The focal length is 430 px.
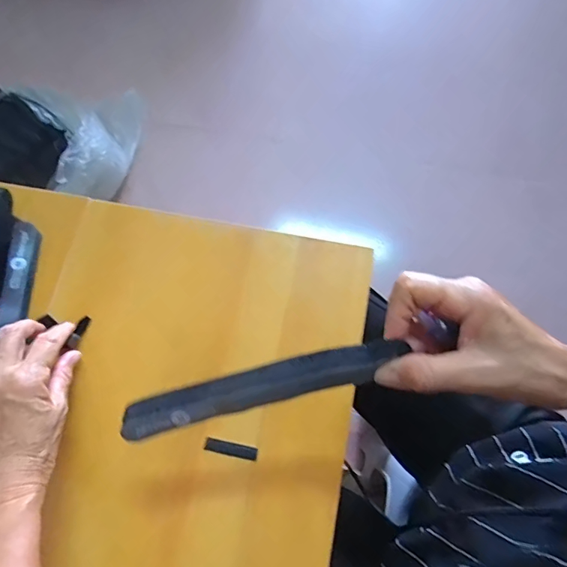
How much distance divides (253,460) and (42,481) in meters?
0.160

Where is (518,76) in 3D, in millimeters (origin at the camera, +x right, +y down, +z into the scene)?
(569, -502, 1043)

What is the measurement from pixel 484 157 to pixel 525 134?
15.0 centimetres

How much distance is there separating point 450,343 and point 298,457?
6.88 inches

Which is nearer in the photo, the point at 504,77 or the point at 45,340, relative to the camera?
the point at 45,340

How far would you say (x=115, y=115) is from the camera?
3.557 ft

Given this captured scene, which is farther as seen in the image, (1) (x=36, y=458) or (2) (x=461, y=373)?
(1) (x=36, y=458)

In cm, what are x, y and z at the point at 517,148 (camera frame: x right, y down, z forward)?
(65.1, -37.4, 119.8)

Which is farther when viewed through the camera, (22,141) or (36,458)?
(22,141)

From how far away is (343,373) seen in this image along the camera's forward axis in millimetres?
277

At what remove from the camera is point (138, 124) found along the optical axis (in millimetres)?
1067

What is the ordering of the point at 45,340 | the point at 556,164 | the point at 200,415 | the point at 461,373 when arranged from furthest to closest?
the point at 556,164, the point at 45,340, the point at 200,415, the point at 461,373

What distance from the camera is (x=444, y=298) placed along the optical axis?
0.257m

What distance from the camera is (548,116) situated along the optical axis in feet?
3.509

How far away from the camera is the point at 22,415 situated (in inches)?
12.34

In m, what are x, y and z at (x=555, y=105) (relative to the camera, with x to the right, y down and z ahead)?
(0.649, -0.425, 1.029)

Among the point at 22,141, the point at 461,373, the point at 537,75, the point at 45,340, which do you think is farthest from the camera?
the point at 537,75

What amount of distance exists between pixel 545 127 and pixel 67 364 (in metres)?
1.219

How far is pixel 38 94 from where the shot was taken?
0.909 m

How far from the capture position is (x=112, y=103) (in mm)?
1097

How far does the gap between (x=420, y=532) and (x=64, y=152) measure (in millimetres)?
848

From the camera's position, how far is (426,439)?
1.644 feet

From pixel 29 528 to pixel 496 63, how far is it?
1249 mm
